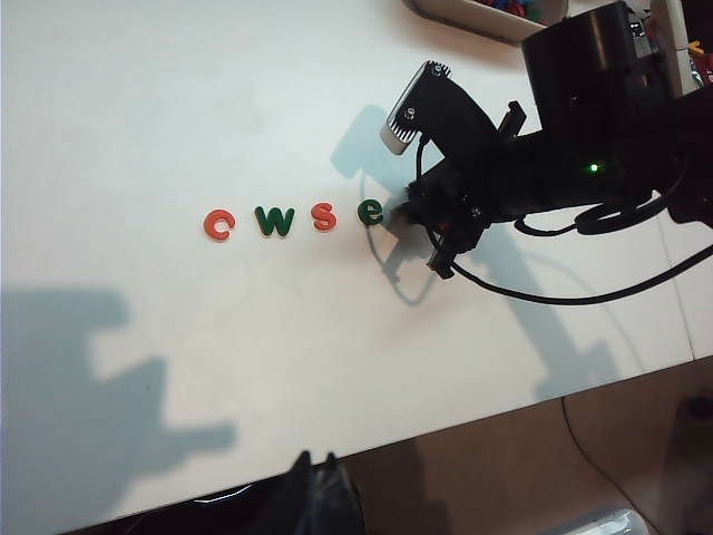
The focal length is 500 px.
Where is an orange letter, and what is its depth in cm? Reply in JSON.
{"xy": [325, 220], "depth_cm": 44.1}
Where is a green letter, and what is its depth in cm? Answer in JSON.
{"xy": [273, 220], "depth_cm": 42.0}
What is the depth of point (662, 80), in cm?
28.9
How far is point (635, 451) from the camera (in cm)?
150.7
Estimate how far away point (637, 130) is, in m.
0.270
